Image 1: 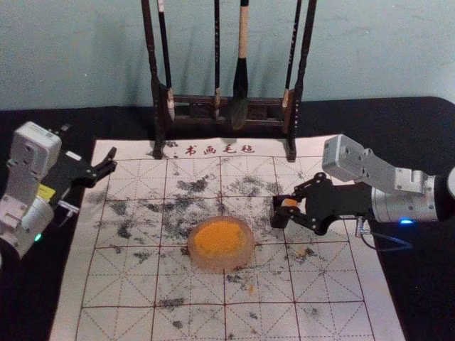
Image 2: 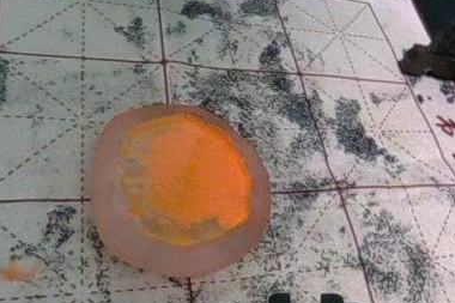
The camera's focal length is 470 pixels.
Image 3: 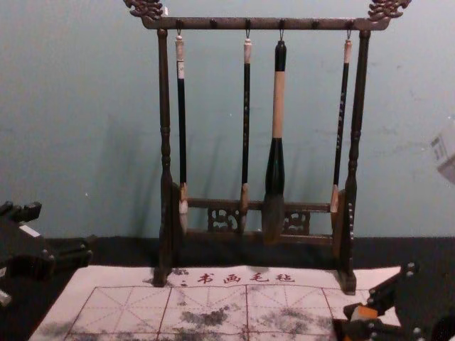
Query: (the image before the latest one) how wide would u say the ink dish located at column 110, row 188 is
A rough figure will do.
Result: 10 centimeters.
